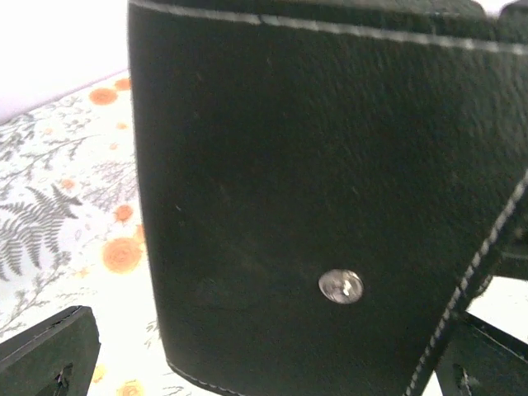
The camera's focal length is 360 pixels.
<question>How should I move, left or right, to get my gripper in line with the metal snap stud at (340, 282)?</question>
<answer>right</answer>
